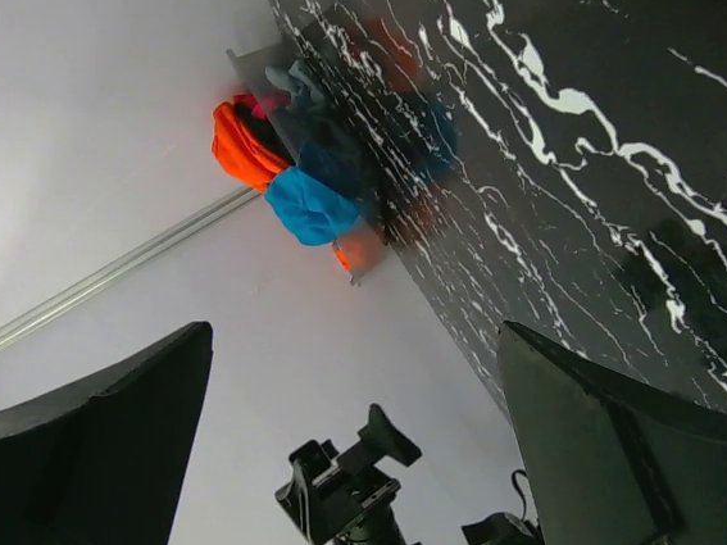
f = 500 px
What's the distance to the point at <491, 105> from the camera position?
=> Approximately 11.0 inches.
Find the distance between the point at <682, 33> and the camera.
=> Estimated at 5.7 inches.
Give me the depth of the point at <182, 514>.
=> Estimated at 35.7 inches.
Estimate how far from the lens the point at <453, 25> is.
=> Approximately 10.5 inches.
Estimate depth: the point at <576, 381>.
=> It's 3.8 inches away.
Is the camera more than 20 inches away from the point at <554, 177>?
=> nope
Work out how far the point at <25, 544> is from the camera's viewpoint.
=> It's 2.7 inches away.
